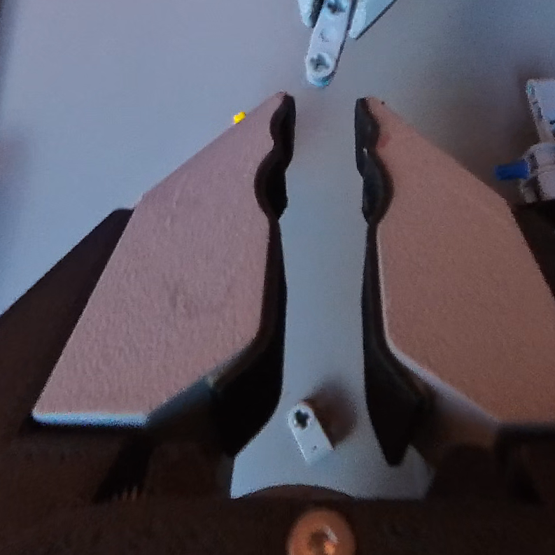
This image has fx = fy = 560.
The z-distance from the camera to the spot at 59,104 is 7.9 inches.
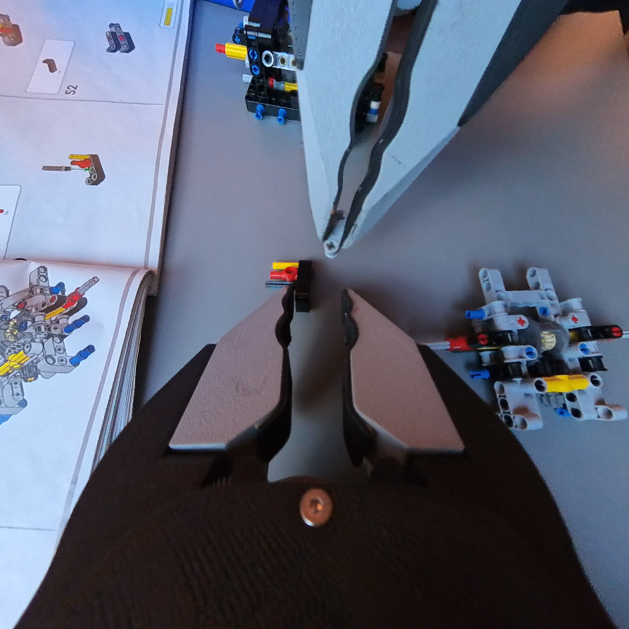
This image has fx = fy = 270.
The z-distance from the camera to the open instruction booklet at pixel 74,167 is 6.8 inches.
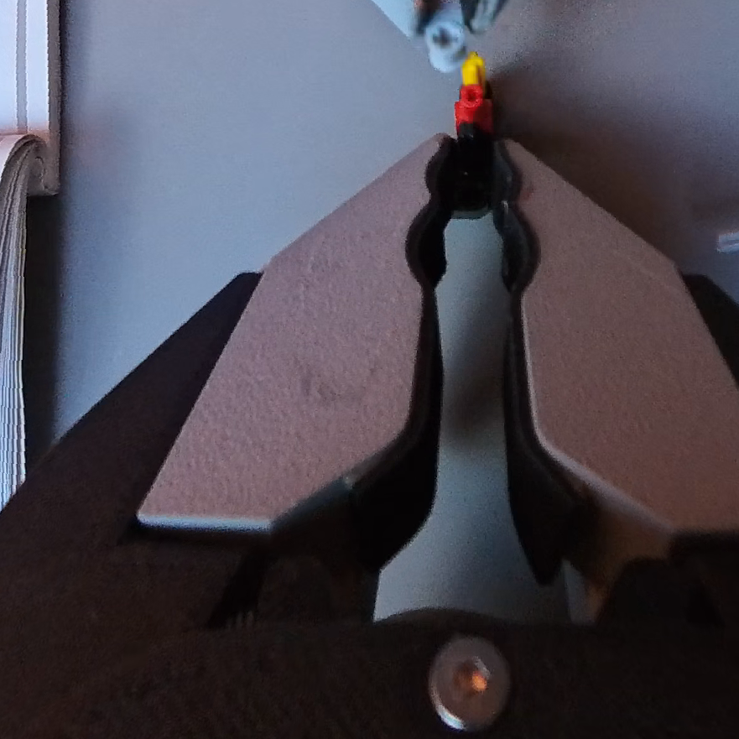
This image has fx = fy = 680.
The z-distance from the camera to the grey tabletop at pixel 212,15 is 6.3 inches.
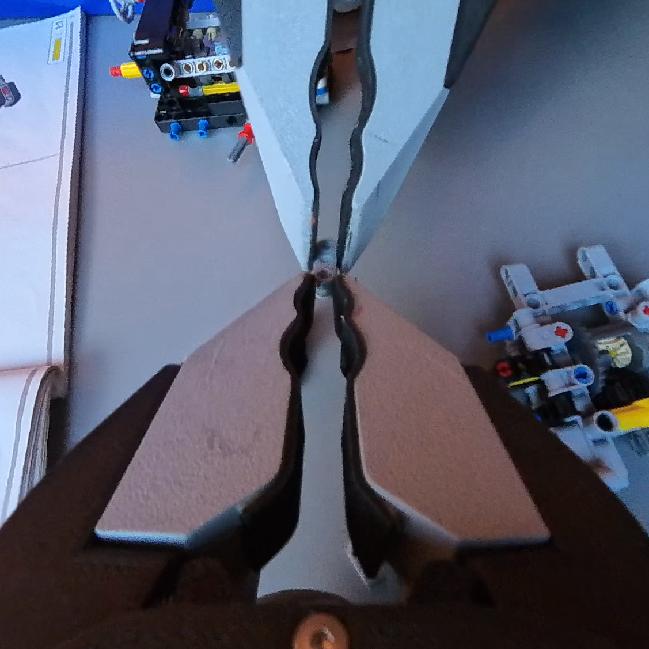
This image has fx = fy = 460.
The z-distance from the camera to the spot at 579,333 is 6.3 inches.
